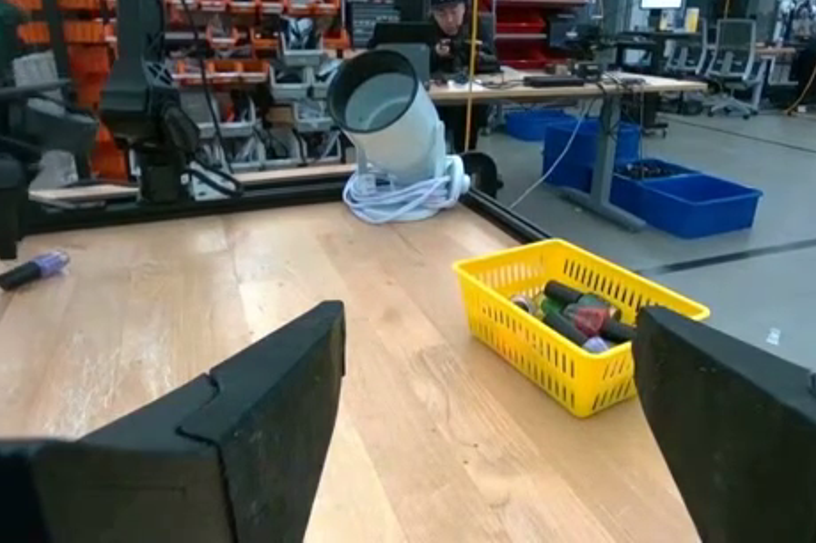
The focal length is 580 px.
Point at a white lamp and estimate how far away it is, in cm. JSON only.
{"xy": [408, 181], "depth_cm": 69.9}
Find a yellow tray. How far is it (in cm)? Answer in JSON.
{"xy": [589, 380], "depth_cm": 34.2}
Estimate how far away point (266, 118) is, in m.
2.296
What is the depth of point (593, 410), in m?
0.357
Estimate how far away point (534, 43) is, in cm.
427.7
